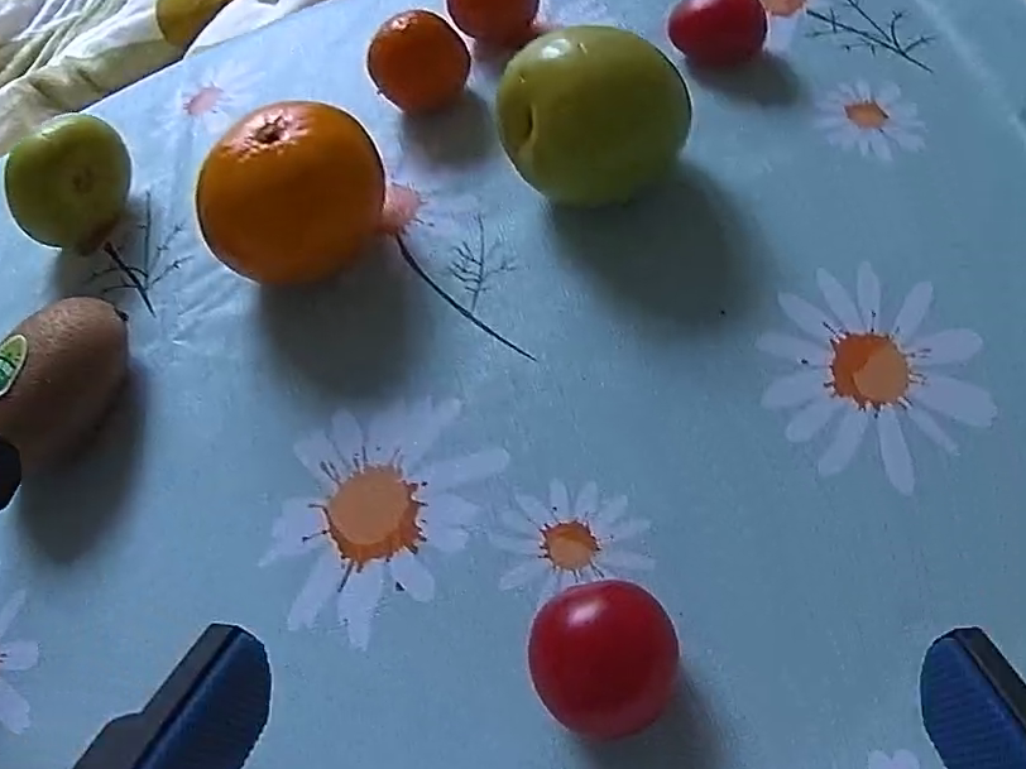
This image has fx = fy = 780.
Estimate the small red fruit at pixel 602,657's real width, not how big it looks in the image. Tell me briefly.
Best guess: 1.2 in.
